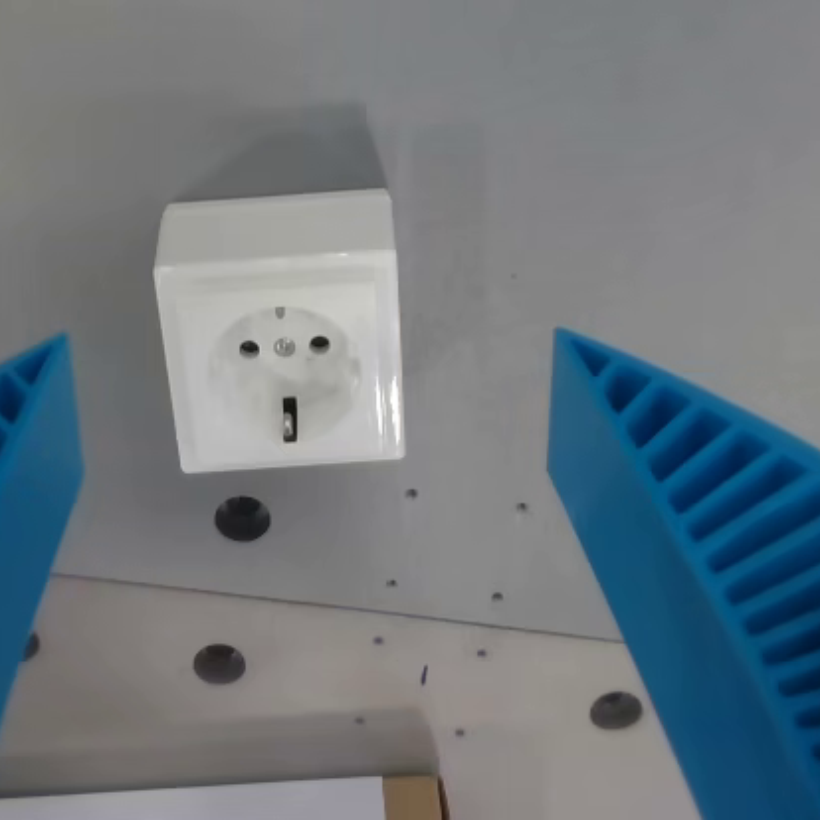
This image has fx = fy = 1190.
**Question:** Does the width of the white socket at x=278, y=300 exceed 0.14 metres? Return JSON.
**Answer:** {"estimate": false}

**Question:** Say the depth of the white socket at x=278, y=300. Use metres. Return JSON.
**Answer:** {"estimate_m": 0.302}

